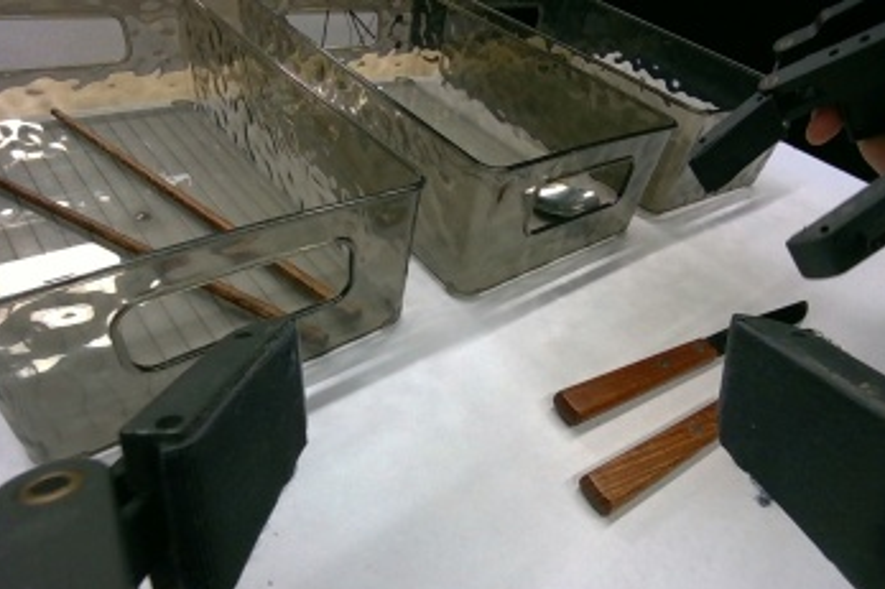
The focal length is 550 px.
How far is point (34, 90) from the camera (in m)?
0.329
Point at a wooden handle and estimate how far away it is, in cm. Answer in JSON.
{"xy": [636, 467], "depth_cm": 21.5}
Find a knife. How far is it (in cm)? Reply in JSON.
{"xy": [598, 393], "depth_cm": 24.0}
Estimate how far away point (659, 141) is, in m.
0.310
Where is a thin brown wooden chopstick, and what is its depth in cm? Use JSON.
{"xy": [317, 286], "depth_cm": 26.5}
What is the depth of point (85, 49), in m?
0.333
